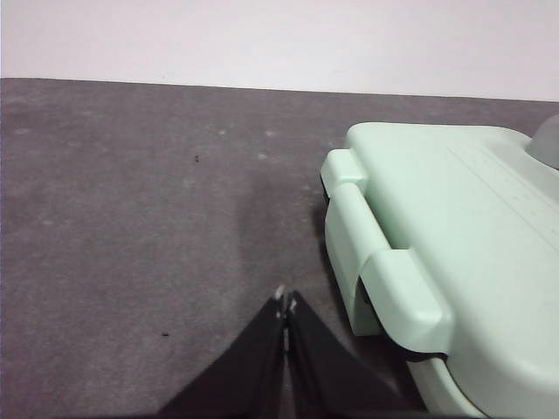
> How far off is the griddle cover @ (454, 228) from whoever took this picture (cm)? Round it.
21 centimeters
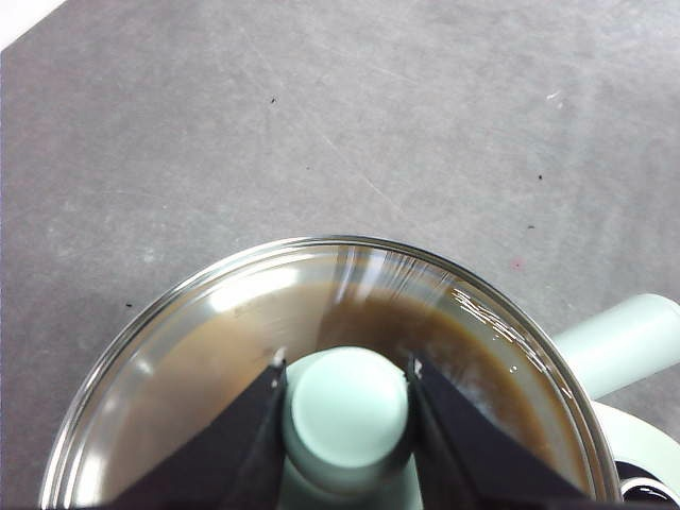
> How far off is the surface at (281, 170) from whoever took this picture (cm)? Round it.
39 centimeters
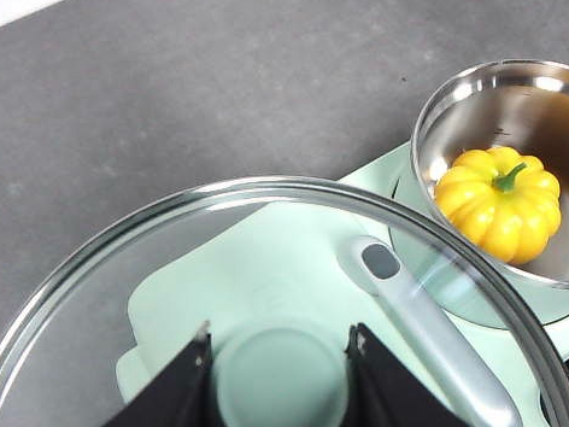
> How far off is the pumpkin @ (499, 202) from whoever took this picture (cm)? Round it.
34 centimeters
